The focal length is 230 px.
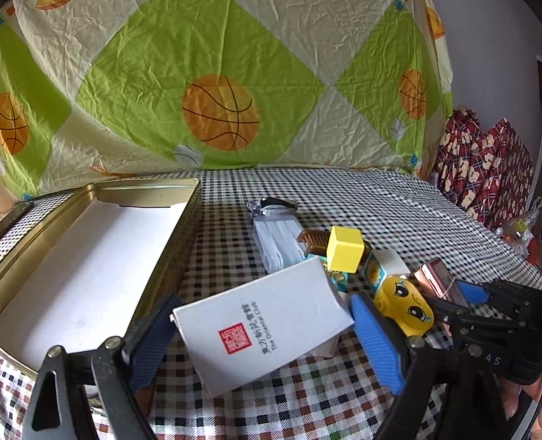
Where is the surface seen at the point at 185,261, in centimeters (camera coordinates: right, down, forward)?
(-8.5, 4.1, 21.6)

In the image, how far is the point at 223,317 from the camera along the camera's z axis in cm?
8.7

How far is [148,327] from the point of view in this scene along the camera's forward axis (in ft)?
0.25

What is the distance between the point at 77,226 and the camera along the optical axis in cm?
23.9

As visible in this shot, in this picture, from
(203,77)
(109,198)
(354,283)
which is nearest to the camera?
(354,283)

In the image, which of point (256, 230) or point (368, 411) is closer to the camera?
point (368, 411)

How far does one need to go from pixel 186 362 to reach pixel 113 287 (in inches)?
4.18

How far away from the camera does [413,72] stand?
48.0 cm

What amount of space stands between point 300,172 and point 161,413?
1.666ft

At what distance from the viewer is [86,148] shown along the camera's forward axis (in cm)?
35.1

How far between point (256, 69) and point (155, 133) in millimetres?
235

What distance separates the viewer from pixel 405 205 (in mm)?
427

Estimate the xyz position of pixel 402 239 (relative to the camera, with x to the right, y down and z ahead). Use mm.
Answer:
(197, 26, 304)

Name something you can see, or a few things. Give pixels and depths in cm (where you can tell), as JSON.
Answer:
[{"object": "clear pouch", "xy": [277, 238]}, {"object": "open gold tin", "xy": [139, 185], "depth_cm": 29.9}, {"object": "white box", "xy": [260, 325], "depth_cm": 8.9}]

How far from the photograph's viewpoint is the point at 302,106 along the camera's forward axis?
1.498ft

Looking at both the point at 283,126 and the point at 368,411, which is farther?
the point at 283,126

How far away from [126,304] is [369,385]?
204 mm

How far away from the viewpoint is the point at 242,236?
27.8 centimetres
